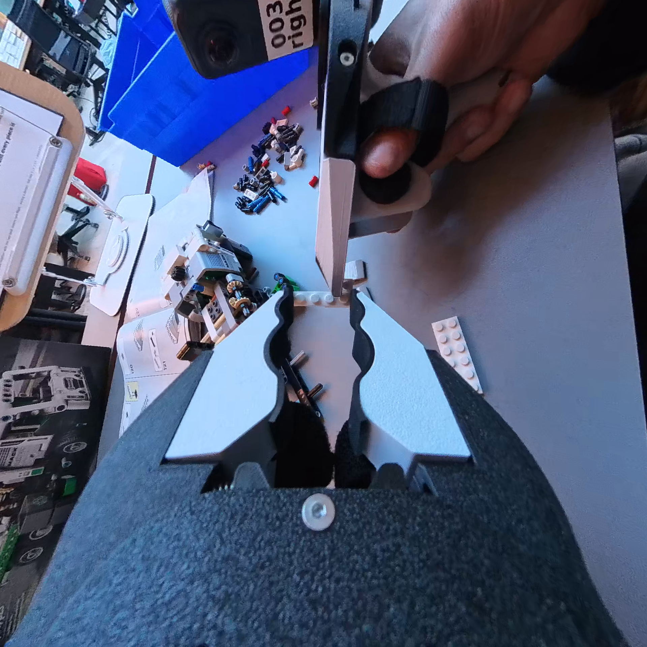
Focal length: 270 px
Estimate depth: the open instruction booklet at (147,353). Answer in centimeters.
around 35.4 cm
What's the depth of the long white studded plate at (320,299) in this frame, in centimeters?
around 15.0 cm
Tell me the distance from the viewpoint to point (428,76). Answer in centimeters.
around 12.2 cm
Seen from the camera, which is farther off, point (37,109) or the grey table at (525,315)?
point (37,109)
Which is at less depth: point (559,20) or point (513,459)?
point (513,459)
Estimate the camera's range to point (578,476). Answer in centimeters.
around 13.1 cm
